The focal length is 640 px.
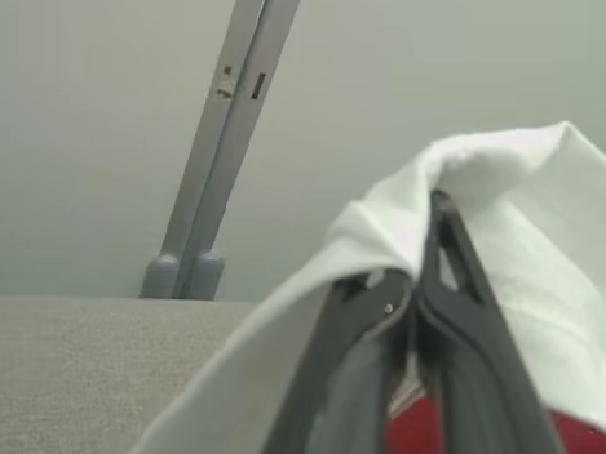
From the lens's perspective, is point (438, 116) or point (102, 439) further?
point (438, 116)

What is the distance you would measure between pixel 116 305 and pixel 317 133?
353 mm

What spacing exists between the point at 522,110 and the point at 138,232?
20.58 inches

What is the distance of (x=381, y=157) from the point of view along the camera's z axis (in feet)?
2.646

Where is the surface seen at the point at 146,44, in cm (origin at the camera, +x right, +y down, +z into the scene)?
(-15.0, -17.7, 62.2)

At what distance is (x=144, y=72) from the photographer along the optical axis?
0.638m

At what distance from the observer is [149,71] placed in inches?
25.14

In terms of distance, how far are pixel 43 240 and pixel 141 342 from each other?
0.980 ft

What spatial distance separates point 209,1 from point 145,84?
4.11 inches

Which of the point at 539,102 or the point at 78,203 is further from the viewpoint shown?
the point at 539,102

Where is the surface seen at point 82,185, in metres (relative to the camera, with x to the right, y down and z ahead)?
(-0.223, -0.044, 0.678)

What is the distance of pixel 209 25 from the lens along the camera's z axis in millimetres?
633

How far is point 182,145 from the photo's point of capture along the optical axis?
2.292 ft

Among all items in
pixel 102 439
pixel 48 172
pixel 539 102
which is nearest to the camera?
pixel 102 439

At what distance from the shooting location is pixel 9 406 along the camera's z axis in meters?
0.372

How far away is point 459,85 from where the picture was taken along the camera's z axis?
0.784 meters

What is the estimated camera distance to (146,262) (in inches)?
30.13
